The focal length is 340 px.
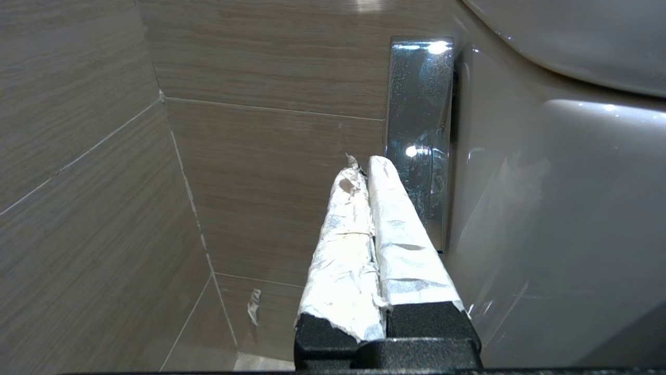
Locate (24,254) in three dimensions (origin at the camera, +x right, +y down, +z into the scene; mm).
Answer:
(-277, 55, 298)

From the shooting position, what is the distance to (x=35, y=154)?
0.993ft

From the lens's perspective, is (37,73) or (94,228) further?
(94,228)

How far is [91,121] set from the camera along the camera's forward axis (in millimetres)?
364

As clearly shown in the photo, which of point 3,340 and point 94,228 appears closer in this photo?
point 3,340

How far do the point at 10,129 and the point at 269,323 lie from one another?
484 mm

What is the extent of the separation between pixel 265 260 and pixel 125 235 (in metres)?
0.20

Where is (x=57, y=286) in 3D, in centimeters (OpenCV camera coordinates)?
(-28.2, 9.5, 33.9)

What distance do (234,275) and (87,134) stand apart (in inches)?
12.08

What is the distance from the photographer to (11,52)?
0.28 metres

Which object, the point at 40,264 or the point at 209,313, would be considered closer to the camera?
the point at 40,264

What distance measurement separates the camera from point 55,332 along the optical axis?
1.112ft

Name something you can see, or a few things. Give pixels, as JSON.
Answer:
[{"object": "chrome flush lever", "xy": [419, 119]}]

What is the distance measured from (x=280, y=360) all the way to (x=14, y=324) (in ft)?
1.62

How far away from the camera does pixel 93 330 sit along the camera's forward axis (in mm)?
396

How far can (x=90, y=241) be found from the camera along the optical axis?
0.38 m

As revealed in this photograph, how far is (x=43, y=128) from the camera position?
1.019 ft

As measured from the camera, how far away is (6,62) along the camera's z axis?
0.892ft
